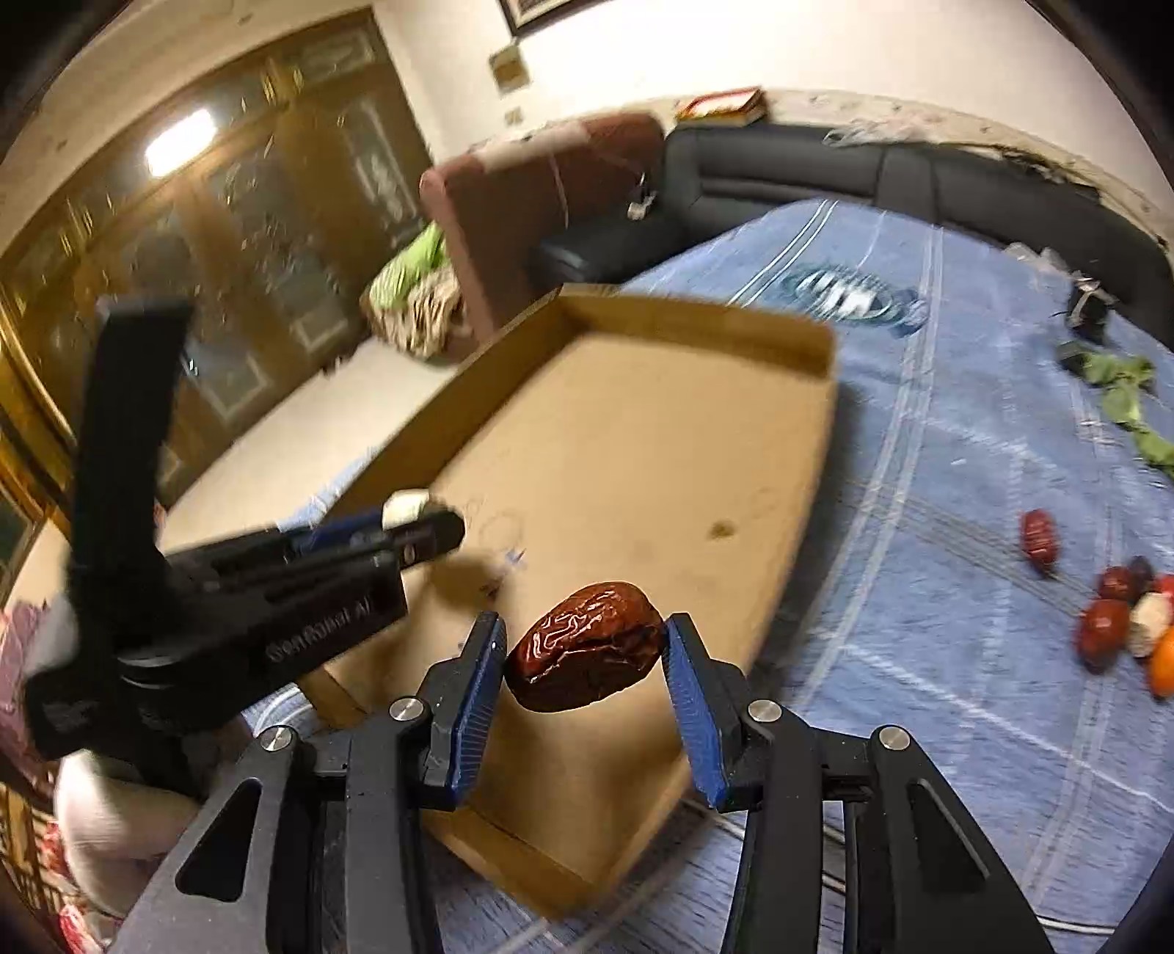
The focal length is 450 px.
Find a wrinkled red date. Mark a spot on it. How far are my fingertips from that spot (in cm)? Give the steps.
Where the fingertips would meet: at (583, 630), depth ≈ 12.9 cm
Wrinkled red date: at (601, 641), depth ≈ 10.8 cm
Ahead = object depth - fingertip depth = 10.8 - 12.9 = -2.1 cm
Right of the fingertips ≈ 0.4 cm
Down from the fingertips ≈ -0.3 cm
Distance = sqrt(ahead^2 + right^2 + down^2) = sqrt((-2.1)^2 + 0.4^2 + (-0.3)^2) = 2.2 cm
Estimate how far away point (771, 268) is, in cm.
36.8
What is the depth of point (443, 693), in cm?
8.3
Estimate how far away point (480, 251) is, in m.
1.28
